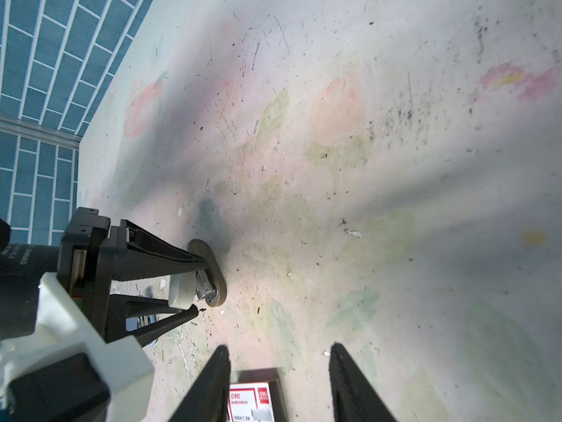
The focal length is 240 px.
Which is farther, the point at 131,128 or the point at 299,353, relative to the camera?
the point at 131,128

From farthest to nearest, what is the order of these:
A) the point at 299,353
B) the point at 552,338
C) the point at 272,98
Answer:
the point at 272,98, the point at 299,353, the point at 552,338

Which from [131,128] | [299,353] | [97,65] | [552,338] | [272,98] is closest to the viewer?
[552,338]

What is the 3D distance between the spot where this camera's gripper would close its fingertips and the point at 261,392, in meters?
0.110

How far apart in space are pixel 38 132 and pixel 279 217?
2.952 ft

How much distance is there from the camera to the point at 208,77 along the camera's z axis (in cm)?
29.3

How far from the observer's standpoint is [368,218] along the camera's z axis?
152 mm

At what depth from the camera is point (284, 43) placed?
0.218 m

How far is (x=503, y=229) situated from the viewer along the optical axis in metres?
0.113

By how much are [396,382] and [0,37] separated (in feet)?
2.746

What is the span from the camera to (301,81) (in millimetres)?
200

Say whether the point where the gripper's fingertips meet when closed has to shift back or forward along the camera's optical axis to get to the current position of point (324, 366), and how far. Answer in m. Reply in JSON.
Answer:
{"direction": "forward", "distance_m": 0.066}

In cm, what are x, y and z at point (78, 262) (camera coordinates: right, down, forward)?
(-12.1, 2.9, 13.8)

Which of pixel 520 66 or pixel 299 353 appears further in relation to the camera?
pixel 299 353

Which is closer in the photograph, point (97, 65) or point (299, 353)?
point (299, 353)

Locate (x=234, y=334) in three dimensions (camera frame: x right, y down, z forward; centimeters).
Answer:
(-4.3, 10.8, 21.5)

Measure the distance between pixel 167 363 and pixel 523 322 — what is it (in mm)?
332

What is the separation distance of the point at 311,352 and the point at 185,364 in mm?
174

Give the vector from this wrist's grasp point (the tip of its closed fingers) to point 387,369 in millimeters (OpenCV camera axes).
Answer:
(65, 31, 43)

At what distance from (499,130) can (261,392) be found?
0.210 metres

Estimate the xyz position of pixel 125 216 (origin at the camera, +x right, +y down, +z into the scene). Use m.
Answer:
(-0.281, 0.011, 0.422)

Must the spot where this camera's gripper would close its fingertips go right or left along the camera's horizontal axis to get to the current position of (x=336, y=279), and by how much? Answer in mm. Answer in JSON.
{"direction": "right", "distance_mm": 41}

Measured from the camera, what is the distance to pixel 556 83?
0.109 metres

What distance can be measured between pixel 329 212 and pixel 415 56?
10.1 centimetres

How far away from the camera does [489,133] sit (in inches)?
4.76

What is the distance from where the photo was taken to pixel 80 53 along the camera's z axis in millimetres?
540

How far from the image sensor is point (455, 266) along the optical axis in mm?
122
